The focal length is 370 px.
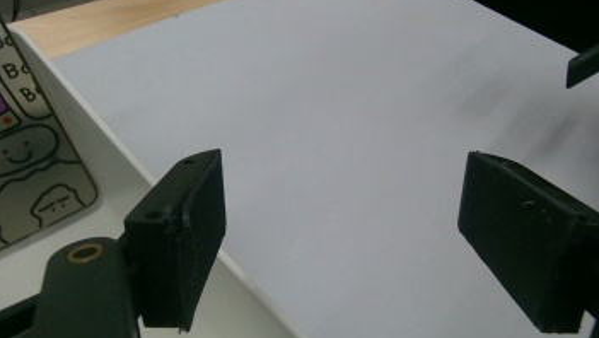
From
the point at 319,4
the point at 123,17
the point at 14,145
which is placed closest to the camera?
the point at 14,145

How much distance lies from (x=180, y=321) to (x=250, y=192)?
0.689ft

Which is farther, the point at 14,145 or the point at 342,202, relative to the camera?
the point at 342,202

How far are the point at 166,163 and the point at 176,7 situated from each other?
0.261 meters

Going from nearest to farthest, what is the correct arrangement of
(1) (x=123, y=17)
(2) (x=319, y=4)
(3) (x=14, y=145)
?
(3) (x=14, y=145) → (1) (x=123, y=17) → (2) (x=319, y=4)

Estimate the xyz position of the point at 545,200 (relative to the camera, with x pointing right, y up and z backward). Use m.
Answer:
(0.049, -0.006, -0.072)

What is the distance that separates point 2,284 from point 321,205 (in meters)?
0.202

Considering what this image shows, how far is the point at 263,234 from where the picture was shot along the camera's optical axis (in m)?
0.261

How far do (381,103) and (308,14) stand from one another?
16.3cm

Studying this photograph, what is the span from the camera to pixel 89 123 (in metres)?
0.183

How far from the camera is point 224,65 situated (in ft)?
1.202

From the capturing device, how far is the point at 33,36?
0.378m

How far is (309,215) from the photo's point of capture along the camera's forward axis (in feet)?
0.907

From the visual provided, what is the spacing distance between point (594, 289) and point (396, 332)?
0.611 ft

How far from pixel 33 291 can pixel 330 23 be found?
392 mm

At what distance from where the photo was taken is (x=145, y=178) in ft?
0.521

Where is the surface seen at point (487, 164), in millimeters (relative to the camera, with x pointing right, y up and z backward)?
(47, 1, -91)

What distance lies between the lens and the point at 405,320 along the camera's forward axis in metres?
0.239

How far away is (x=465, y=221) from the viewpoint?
103 mm

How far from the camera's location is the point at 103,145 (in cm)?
18.3

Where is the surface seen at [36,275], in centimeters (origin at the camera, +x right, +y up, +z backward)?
(-15.2, -6.2, -21.4)

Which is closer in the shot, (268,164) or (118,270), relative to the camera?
(118,270)
